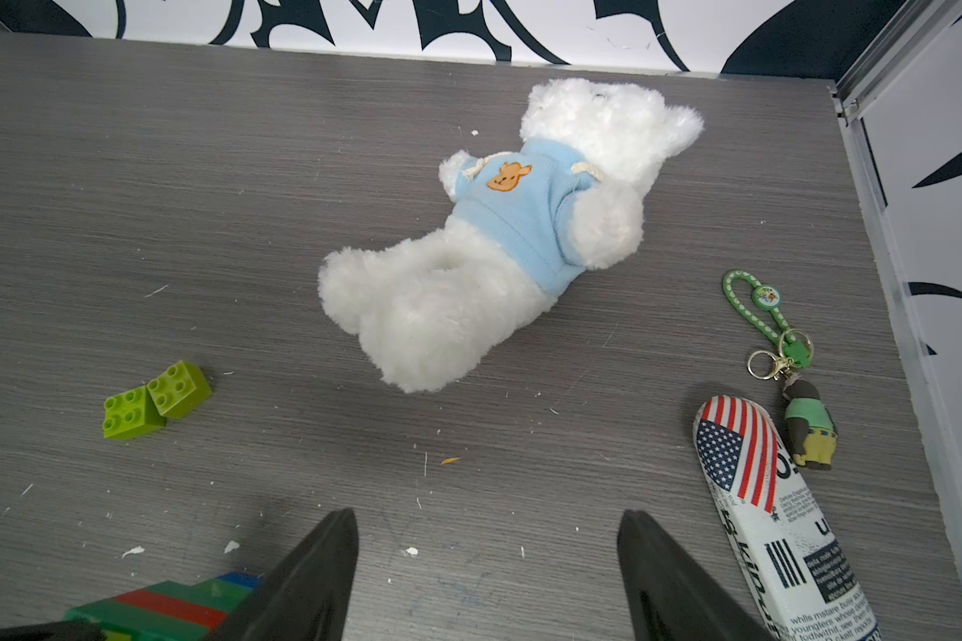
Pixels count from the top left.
Prompt: If the fluffy plush teddy bear tows the flag-printed pouch behind it, which way is the pair heading in the image, left or right?
Response: left

Prompt: If a hook dragged the flag-printed pouch horizontally until it reached the nearer side edge of the picture, would it move left or right?
Response: right

Prompt: In a NumPy image array indexed as img[row, col] with row 0 at the top, is the row index of the flag-printed pouch larger than that of the keychain?
Response: yes

Prompt: To find the keychain in a copy of this photo rotated 180 degrees, should you look on the left or right?
Response: left

Prompt: Printing this photo line by line beginning at the top, would the fluffy plush teddy bear start printing later than the flag-printed pouch?
Response: no

Prompt: Which direction, left or right, must x grow across the image so that the fluffy plush teddy bear gets a larger x than the keychain?
Response: left

